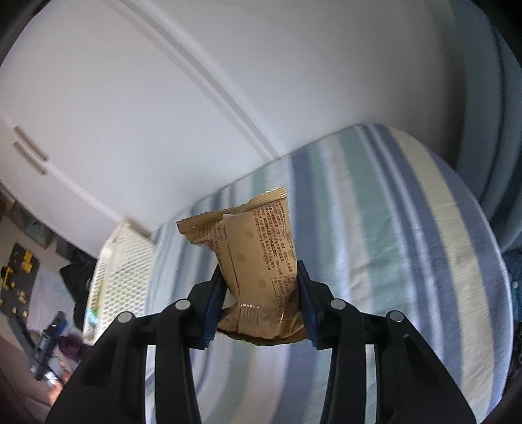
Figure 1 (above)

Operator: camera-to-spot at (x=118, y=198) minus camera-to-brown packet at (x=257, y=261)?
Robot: About 11.7 inches
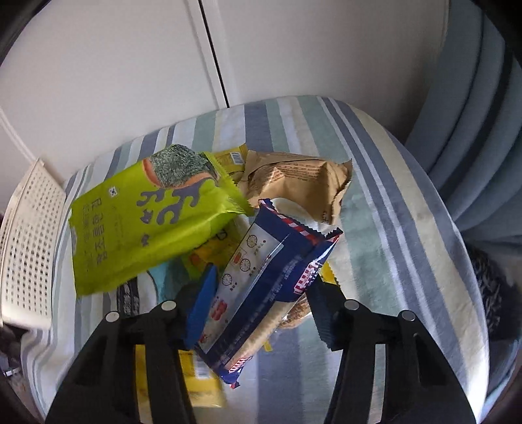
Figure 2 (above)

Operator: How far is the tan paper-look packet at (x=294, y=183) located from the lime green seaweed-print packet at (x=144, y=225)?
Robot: About 4.4 inches
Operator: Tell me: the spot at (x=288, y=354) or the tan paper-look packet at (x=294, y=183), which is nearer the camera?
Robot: The spot at (x=288, y=354)
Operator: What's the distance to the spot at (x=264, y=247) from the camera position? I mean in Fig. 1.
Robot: About 4.1 inches
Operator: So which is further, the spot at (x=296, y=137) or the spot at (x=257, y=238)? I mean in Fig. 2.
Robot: The spot at (x=296, y=137)
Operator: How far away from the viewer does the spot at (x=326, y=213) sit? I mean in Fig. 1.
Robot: About 8.8 inches
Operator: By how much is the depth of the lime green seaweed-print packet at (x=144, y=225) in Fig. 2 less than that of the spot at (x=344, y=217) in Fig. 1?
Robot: 3.9 inches
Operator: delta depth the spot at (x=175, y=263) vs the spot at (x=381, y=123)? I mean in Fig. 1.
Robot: About 3.4 inches
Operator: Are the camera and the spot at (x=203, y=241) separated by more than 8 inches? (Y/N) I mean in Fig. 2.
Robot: N
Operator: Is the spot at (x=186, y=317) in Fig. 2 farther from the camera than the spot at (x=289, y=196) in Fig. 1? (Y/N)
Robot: N
